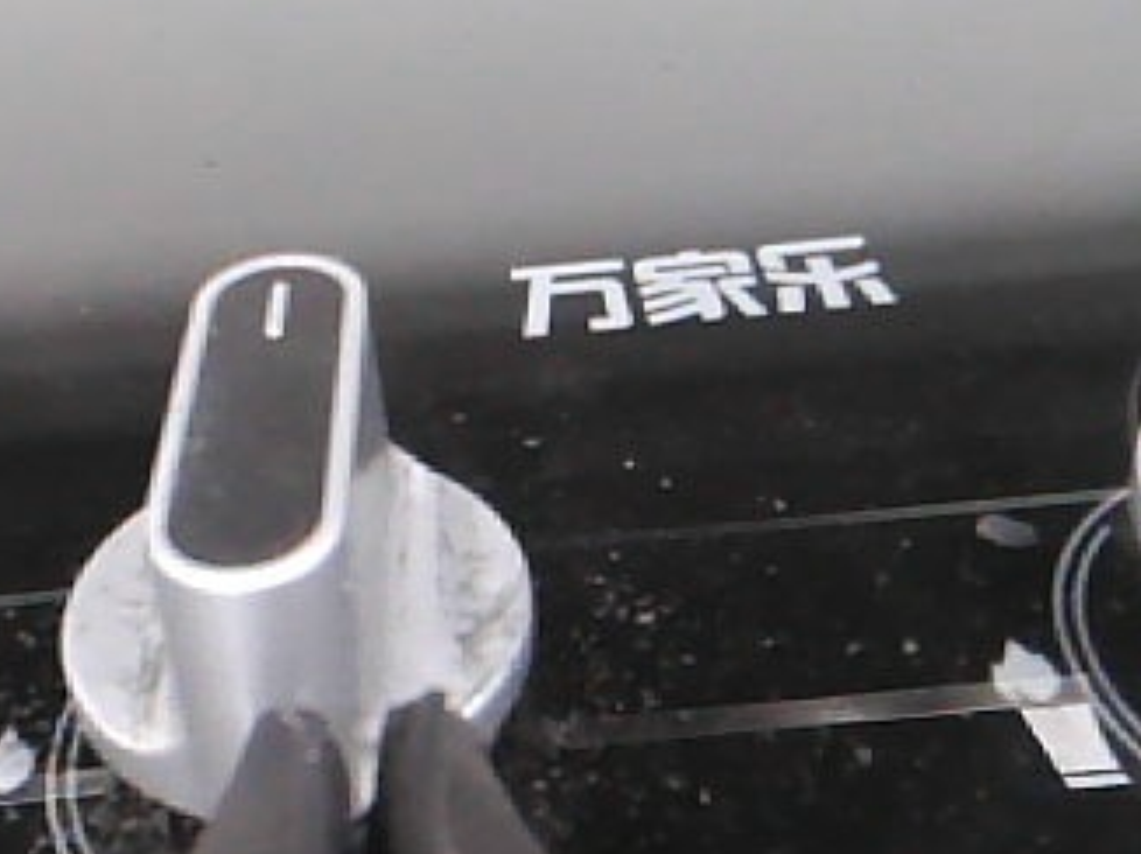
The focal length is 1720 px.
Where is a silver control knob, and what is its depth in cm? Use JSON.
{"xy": [302, 568], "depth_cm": 13.5}
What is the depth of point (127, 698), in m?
0.152
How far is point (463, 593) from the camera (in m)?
0.161
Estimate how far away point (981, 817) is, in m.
0.158
